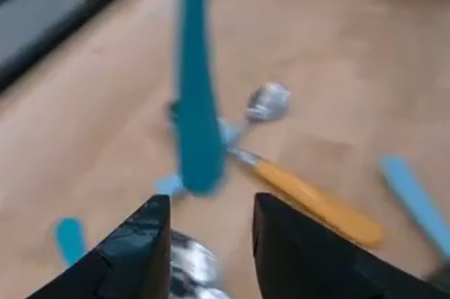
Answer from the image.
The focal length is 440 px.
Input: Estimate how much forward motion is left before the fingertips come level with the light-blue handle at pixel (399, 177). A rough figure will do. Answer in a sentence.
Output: Along the tool axis, the light-blue handle at pixel (399, 177) sits beyond the tool tip by 18 cm.
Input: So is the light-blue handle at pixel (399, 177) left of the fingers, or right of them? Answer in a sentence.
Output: Horizontally, the light-blue handle at pixel (399, 177) is offset from the gripper to the right.
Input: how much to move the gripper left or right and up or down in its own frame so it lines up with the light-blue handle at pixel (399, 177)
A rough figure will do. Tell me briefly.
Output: Shift 15 cm right and 7 cm down.
